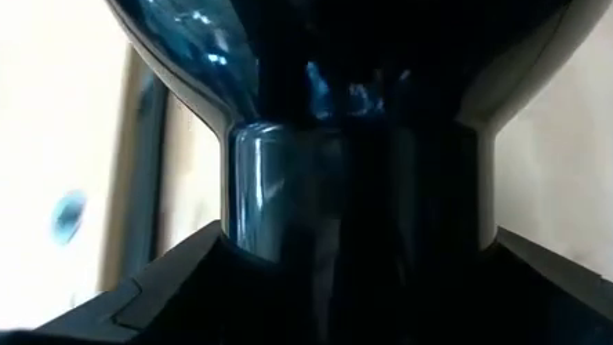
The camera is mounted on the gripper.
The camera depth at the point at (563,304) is 7.0 cm.
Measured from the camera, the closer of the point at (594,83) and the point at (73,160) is the point at (594,83).
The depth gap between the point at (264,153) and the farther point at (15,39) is 85.0 cm.
